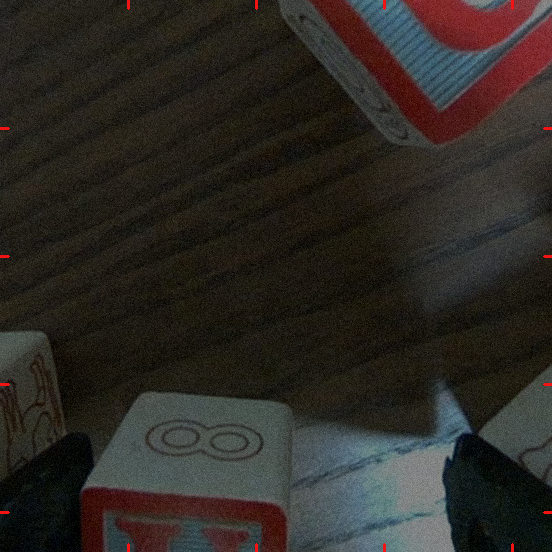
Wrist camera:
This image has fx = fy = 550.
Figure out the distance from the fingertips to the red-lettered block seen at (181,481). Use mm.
20 millimetres
